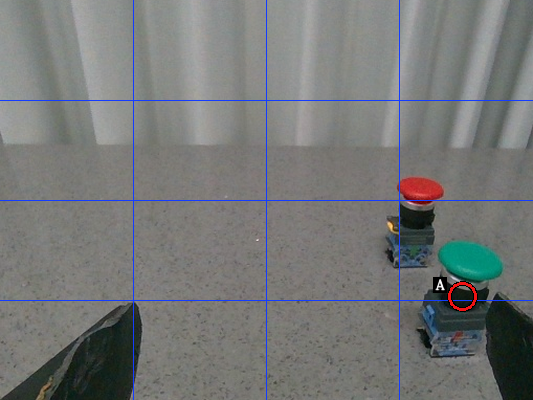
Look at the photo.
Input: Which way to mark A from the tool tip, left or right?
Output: right
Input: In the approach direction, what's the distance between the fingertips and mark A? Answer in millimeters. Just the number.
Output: 127
